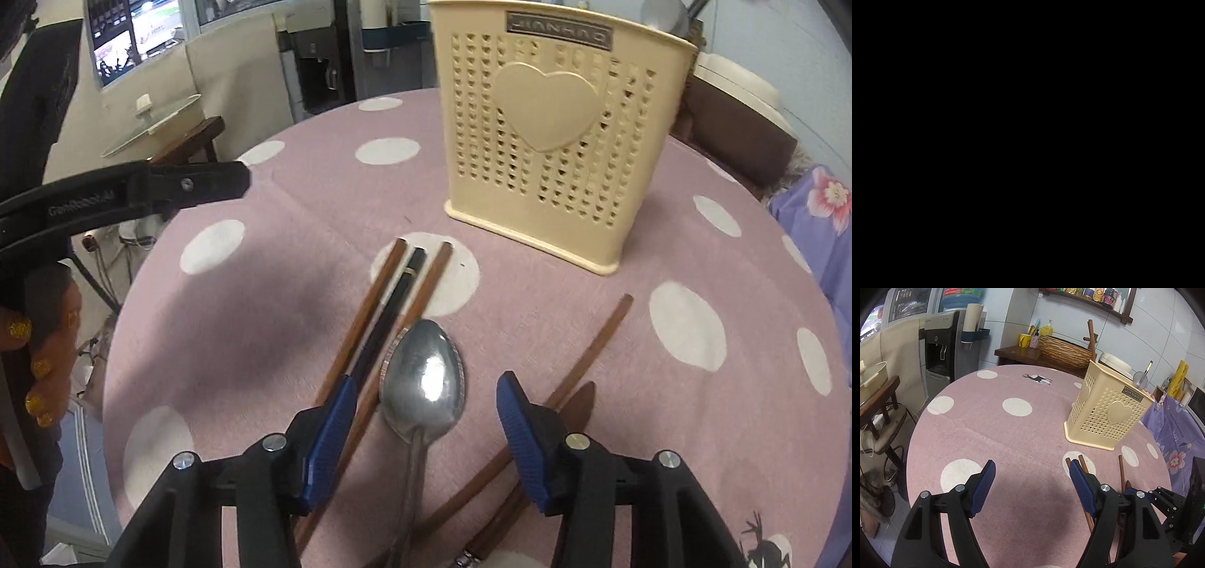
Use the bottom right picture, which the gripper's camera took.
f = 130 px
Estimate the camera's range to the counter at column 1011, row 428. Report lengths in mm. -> I'd say 250 millimeters.
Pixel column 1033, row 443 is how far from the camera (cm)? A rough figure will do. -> 24 centimeters from the camera.
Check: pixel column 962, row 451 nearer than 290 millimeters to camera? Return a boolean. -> true
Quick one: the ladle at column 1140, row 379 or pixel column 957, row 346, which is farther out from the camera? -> My answer is pixel column 957, row 346.
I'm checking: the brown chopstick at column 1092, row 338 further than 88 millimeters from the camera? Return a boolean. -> true
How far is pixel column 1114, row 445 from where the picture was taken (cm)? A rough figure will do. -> Approximately 26 centimeters.
